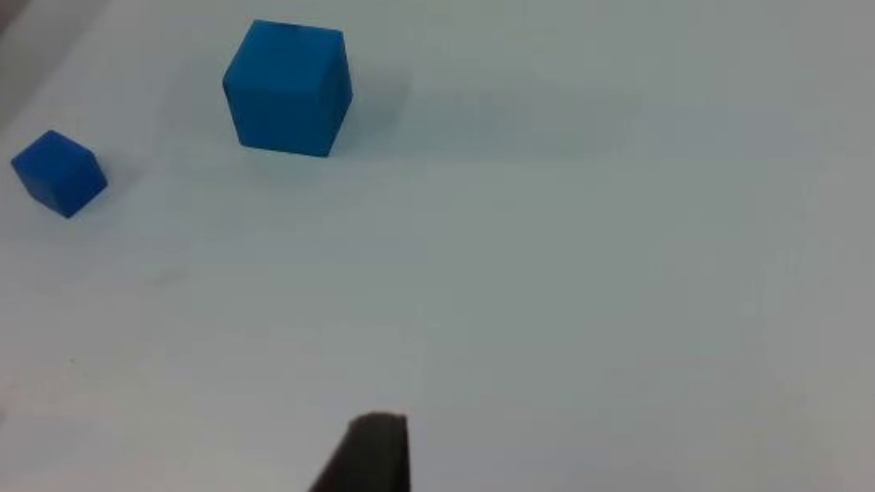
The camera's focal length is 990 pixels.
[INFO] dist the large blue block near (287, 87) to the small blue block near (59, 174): 4.7 inches.
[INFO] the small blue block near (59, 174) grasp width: 1.5 inches.
